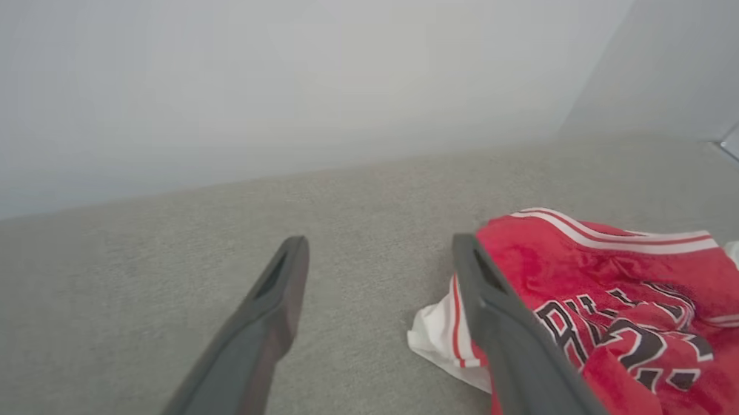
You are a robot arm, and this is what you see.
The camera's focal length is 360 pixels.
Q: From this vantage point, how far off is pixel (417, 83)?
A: About 52.4 cm.
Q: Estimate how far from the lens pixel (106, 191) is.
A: About 48.9 cm.
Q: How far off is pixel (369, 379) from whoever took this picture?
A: About 25.7 cm.
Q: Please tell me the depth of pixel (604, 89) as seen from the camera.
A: About 66.6 cm.
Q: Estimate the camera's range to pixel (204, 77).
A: About 41.9 cm.
